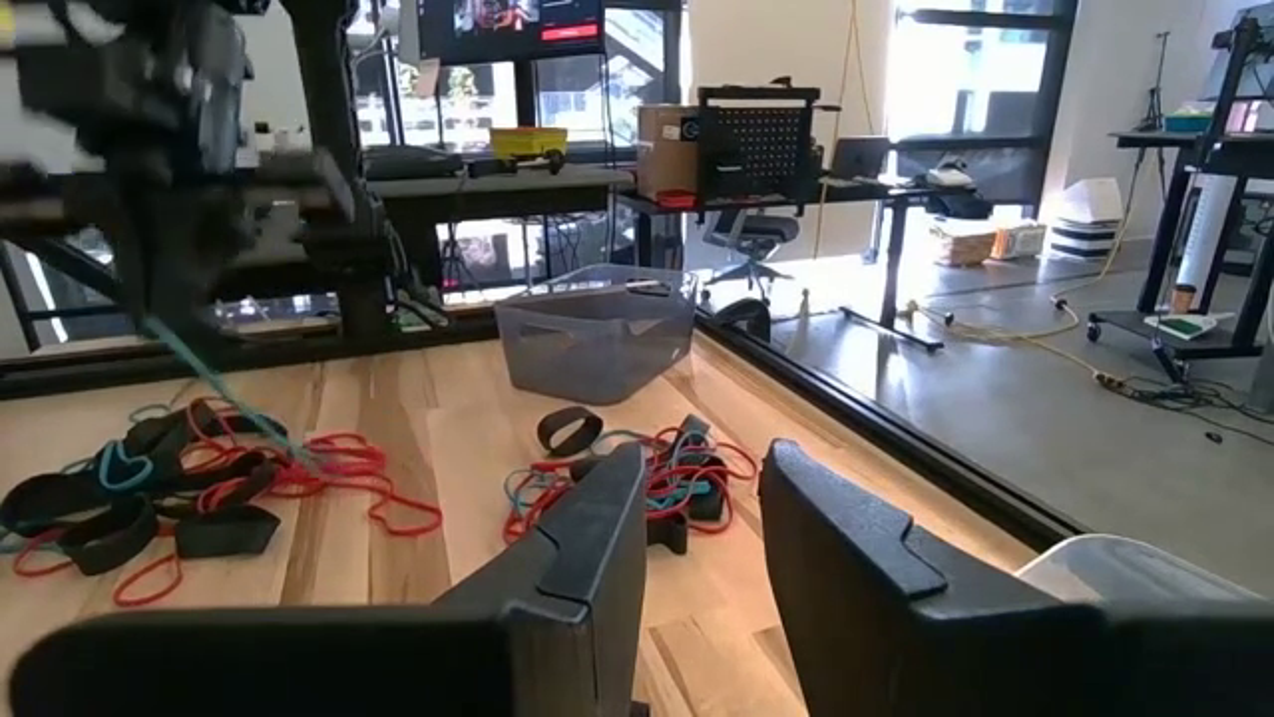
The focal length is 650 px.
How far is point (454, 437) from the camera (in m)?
0.518
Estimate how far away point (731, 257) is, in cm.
363.0
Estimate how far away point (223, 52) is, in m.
0.374
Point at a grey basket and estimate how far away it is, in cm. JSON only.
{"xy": [594, 329], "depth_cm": 54.5}
